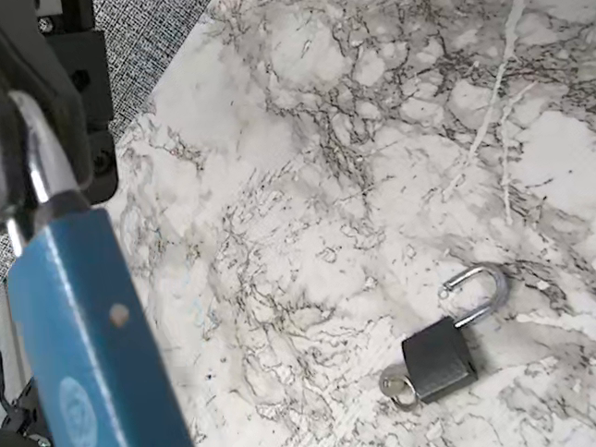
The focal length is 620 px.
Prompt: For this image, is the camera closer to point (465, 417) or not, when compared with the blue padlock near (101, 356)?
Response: No.

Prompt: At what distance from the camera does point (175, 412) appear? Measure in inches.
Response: 3.3 inches.

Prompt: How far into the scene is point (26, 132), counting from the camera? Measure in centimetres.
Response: 8.9 centimetres.

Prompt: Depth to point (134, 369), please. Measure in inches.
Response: 3.2 inches.

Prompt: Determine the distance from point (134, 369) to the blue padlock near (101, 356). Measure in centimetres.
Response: 0.5 centimetres.

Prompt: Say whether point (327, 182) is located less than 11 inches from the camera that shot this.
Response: No.

